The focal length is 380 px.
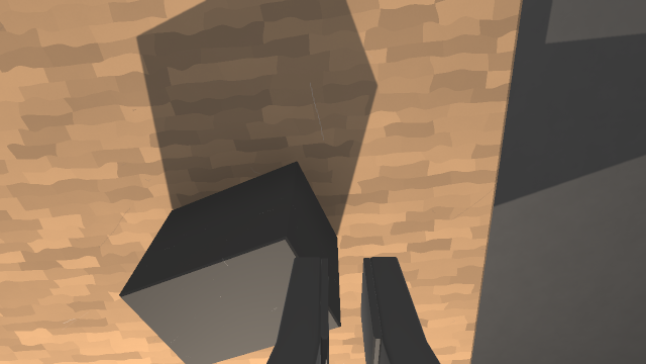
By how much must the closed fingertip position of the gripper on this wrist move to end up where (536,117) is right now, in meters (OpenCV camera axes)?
(0.471, -0.174, 0.744)

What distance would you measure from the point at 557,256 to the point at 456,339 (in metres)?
0.927

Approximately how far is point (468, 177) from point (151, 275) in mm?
184

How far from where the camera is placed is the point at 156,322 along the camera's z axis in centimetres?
19.0

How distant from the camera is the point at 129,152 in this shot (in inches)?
8.85

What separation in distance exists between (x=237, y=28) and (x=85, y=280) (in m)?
0.214

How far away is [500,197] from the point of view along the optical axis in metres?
0.961

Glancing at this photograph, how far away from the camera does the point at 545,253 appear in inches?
41.29

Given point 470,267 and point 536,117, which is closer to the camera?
point 470,267

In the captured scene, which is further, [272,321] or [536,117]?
[536,117]

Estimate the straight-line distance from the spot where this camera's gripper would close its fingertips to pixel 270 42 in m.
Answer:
0.134

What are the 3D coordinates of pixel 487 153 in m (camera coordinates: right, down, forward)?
(0.096, -0.017, 0.223)

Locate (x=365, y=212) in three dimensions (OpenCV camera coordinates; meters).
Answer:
(0.027, 0.020, 0.245)

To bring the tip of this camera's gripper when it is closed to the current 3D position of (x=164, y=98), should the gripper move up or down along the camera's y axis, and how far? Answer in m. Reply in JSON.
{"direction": "up", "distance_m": 0.076}

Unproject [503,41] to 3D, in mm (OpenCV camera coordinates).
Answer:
(91, -71, 192)

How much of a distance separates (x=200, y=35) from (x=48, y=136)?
0.364ft

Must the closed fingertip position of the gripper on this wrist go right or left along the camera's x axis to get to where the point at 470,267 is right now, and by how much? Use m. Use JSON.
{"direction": "right", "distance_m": 0.097}

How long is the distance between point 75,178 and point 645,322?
155.5cm

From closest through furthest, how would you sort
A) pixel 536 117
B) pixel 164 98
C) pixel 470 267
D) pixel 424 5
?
1. pixel 424 5
2. pixel 164 98
3. pixel 470 267
4. pixel 536 117

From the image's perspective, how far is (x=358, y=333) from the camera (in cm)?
30.2

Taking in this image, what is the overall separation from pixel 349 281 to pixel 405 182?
3.48 inches

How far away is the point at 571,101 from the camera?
836 mm

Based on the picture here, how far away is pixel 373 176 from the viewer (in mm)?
232

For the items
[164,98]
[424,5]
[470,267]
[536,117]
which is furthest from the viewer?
[536,117]

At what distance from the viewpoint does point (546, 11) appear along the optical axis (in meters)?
0.747

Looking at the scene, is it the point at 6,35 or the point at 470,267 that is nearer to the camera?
the point at 6,35

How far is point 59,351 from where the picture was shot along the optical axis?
0.316m
